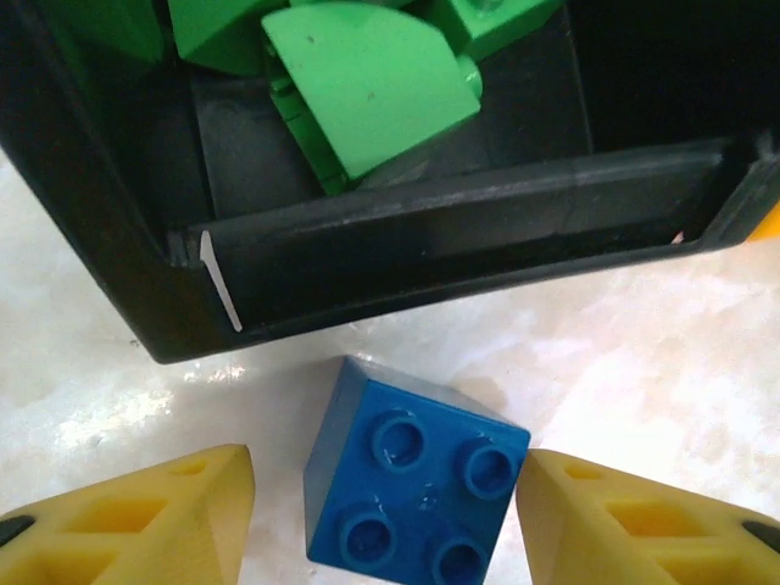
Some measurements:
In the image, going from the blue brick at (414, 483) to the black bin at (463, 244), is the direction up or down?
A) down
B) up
B)
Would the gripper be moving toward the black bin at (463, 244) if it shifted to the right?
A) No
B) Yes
B)
